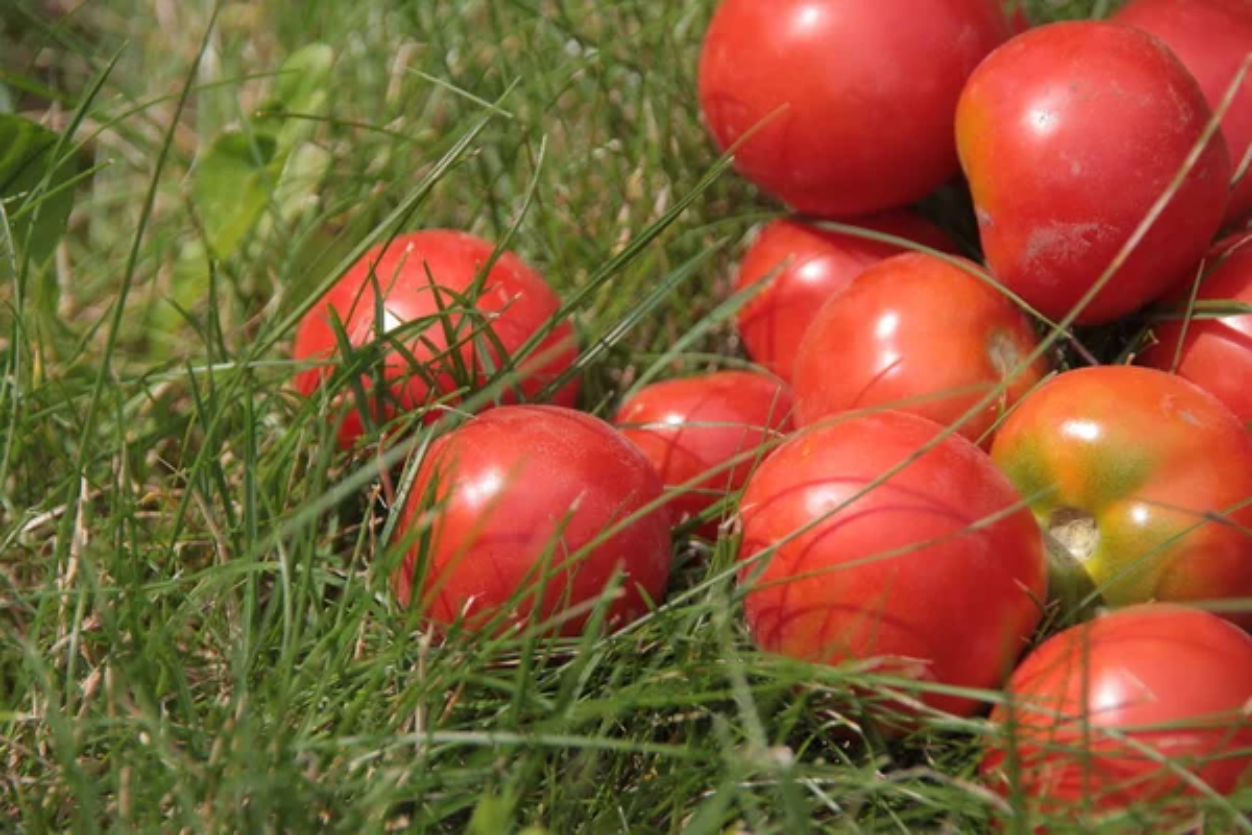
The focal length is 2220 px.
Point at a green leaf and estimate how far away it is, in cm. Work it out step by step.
Position in the image: (234, 186)
Opposite edges: (215, 255), (249, 138)
Span in pixels = sqrt((249 - 215)**2 + (255 - 138)**2) = 122 px
Real span ~ 3.5 cm
Distance = focal length * real span / span in pixels = 2220 * 3.5 / 122 = 63.7 cm
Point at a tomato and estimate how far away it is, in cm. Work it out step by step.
Position in the image: (892, 554)
Opposite edges: (745, 491), (1038, 618)
Span in pixels = sqrt((1038 - 745)**2 + (618 - 491)**2) = 319 px
Real span ~ 7.1 cm
Distance = focal length * real span / span in pixels = 2220 * 7.1 / 319 = 49.4 cm
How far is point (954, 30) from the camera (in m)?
0.573
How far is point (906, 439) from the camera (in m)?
0.501
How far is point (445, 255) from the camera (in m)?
0.573
